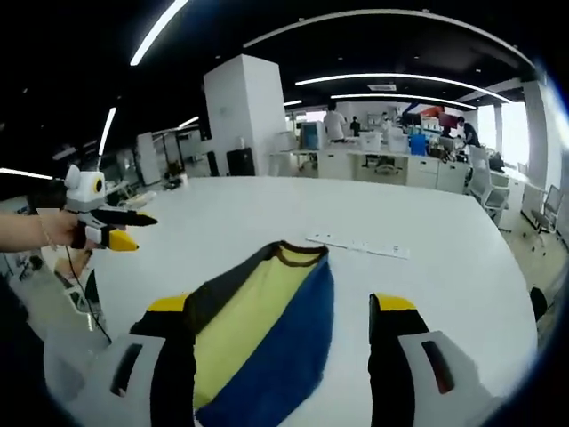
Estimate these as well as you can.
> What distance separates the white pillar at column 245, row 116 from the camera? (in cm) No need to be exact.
261 centimeters
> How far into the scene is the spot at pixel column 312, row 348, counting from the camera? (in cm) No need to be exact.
23 centimeters
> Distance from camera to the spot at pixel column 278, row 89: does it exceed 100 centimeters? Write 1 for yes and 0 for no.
1
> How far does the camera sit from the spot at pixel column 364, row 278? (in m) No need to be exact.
0.36 meters
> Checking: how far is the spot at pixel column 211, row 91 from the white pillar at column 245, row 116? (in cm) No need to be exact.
99 centimeters
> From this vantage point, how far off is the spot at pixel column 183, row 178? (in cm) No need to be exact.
160 centimeters
